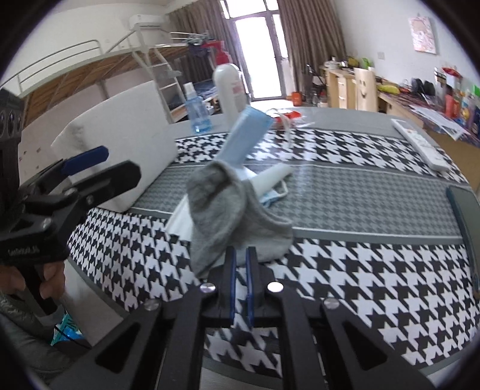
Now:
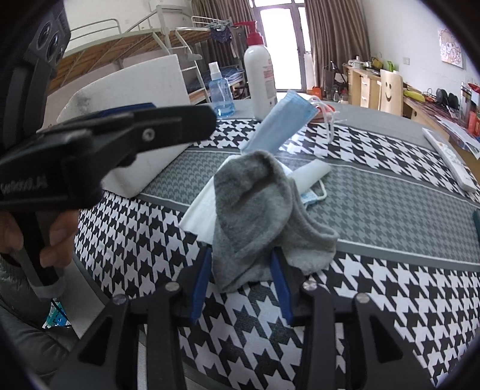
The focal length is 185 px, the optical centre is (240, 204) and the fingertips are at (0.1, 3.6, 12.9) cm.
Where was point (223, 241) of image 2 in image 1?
[195, 234]
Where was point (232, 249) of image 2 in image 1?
[204, 240]
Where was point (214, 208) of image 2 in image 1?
[188, 210]
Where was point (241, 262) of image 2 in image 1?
[211, 250]
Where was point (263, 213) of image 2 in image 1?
[225, 209]
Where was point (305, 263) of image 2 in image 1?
[268, 252]
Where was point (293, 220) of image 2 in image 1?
[251, 212]
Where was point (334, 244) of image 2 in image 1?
[290, 230]
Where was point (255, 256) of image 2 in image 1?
[223, 244]
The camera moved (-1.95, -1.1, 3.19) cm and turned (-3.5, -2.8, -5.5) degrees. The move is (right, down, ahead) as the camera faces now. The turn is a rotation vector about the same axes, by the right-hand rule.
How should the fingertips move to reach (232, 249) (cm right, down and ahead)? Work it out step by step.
Same point in image 1: (204, 240)
Lens distortion: small
With the camera's turn undone = (204, 240) rotated by (3.5, 2.8, 5.5) degrees = (211, 225)
Disparity in y = 225 - 249 = -24 px
Pixels from centre = 225 - 204 = 21 px
Depth = (focal length * move down - pixels from centre * move ahead) / disparity = (185 * (-1.1) - 21 * 3.19) / (-24) = (-203.5 - 66.99) / (-24) = -270.49 / (-24) = 11.3 cm
Right of the camera = (x - centre x) * depth / focal length = (232 - 240) * 11.3 / 185 = -0.5 cm
Down from the camera = (y - centre y) * depth / focal length = (249 - 204) * 11.3 / 185 = 2.7 cm
From the fingertips = (right, down, depth) - fingertips = (-0.5, 2.7, 11.3) - (0.1, 3.6, 12.9) = (-0.6, -0.9, -1.6) cm
Between the fingers? maybe
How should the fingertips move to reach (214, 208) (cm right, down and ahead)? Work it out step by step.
Same point in image 1: (188, 210)
Lens distortion: too large to triangulate
Depth by eye ~ 17.0 cm
Right of the camera = (x - centre x) * depth / focal length = (214 - 240) * 17.0 / 185 = -2.4 cm
Down from the camera = (y - centre y) * depth / focal length = (208 - 204) * 17.0 / 185 = 0.4 cm
From the fingertips = (right, down, depth) - fingertips = (-2.4, 0.4, 17.0) - (0.1, 3.6, 12.9) = (-2.5, -3.2, 4.1) cm
Between the fingers? no
